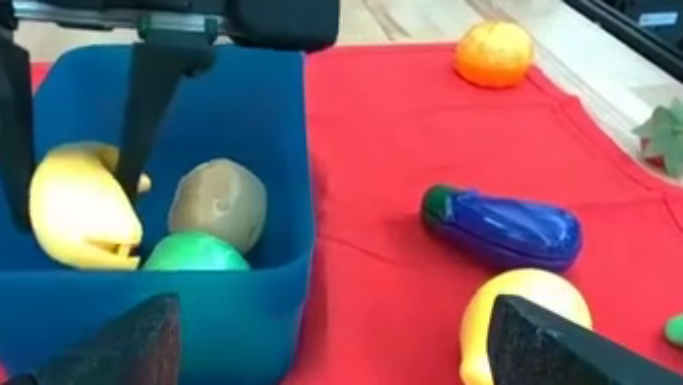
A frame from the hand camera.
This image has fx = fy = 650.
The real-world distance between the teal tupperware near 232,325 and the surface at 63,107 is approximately 7 in.
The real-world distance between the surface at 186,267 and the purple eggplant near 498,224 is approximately 5 in.
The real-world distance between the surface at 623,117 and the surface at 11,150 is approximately 14 in.
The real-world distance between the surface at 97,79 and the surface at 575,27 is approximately 16 in.
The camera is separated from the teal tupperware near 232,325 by 8 in.
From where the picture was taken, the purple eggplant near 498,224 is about 12 in away.
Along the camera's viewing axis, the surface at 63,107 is 13 in out.
